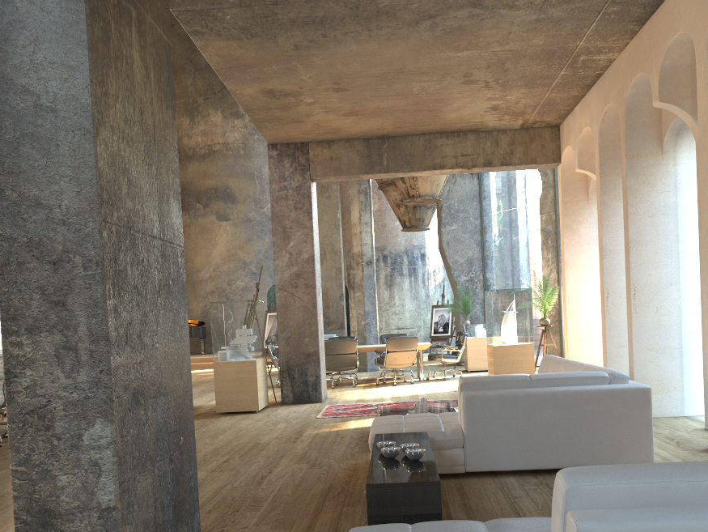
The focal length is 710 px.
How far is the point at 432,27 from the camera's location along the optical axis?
6843 mm

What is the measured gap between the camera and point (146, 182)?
350cm

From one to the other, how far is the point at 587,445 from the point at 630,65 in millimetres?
4262

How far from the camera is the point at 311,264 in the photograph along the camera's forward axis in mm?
10606

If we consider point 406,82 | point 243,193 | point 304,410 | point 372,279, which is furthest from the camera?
point 243,193

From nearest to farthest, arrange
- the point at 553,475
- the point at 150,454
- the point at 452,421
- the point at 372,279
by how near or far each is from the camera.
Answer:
the point at 150,454 → the point at 553,475 → the point at 452,421 → the point at 372,279

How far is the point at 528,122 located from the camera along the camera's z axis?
10.3 meters

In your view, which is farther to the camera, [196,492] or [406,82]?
[406,82]

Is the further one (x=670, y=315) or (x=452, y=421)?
(x=670, y=315)

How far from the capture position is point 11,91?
2.97 m

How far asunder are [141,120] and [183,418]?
1519 mm

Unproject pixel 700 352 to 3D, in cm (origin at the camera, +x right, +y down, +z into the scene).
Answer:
(1444, 360, 2921)

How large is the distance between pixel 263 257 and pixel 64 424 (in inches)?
861

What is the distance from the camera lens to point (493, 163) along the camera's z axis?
10549 mm

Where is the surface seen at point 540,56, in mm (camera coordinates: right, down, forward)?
(1959, -2174, 7713)

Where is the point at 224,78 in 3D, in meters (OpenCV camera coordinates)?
(-1.39, -1.99, 7.94)

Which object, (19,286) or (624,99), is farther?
(624,99)

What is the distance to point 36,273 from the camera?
2909 millimetres

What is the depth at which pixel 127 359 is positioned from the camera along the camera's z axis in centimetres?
305

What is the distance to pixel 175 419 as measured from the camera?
3626 millimetres

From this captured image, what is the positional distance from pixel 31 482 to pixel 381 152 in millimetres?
8384

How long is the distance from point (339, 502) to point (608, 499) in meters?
2.87

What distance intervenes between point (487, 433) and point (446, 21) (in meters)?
3.81
